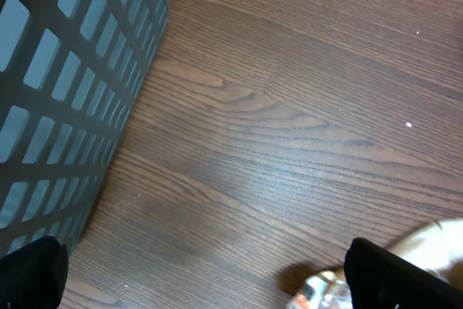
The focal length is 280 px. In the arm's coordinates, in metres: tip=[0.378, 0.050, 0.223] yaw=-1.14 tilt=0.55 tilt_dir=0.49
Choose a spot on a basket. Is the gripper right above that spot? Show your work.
Basket: pixel (24, 129)
Going straight down, the gripper lands at: (202, 203)
Offset right in the picture ≈ -0.083 m
Offset up in the picture ≈ 0.049 m
Picture right, in the arm's axes = (cos(yaw), sin(yaw)) = (cos(-1.14), sin(-1.14)) = (0.418, -0.909)
Picture up, in the arm's axes = (-sin(yaw), cos(yaw)) = (0.909, 0.418)
Move = offset right · picture right + offset up · picture up = -0.083 · (0.418, -0.909) + 0.049 · (0.909, 0.418) = (0.010, 0.096) m
New position = tip + move = (0.378, 0.050) + (0.010, 0.096) = (0.388, 0.146) m
Distance to move = √(0.010² + 0.096²) = 0.097 m
Lined up (within 0.02 m)? 0.097 ≥ 0.02, so no
